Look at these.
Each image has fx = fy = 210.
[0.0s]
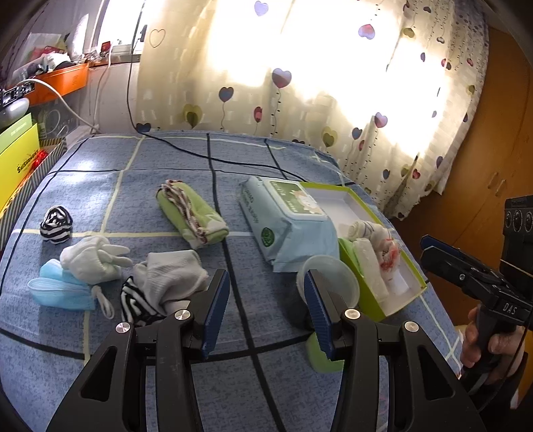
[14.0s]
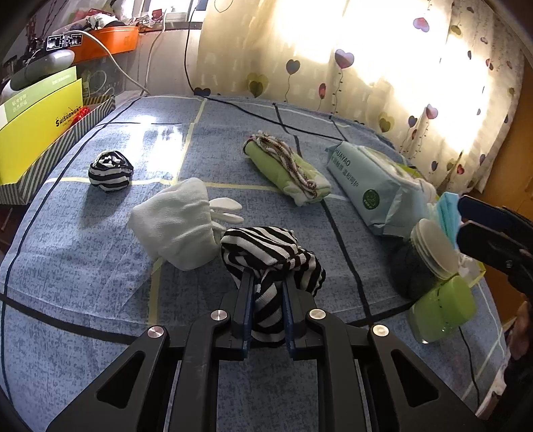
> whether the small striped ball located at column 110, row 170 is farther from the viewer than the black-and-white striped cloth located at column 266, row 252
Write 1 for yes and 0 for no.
1
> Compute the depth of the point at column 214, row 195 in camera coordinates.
approximately 20.2 centimeters
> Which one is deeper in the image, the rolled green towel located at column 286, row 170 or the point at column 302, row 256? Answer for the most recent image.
the rolled green towel located at column 286, row 170
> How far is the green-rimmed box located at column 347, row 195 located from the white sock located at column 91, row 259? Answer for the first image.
approximately 48.1 centimeters
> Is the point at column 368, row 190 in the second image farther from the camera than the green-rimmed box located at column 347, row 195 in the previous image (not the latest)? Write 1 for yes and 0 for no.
0
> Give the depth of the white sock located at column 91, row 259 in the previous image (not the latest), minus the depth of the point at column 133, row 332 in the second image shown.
3.7 centimeters
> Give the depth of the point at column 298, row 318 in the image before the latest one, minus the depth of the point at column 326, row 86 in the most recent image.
-29.3 centimeters
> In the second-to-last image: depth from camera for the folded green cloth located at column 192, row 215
approximately 23.6 centimeters
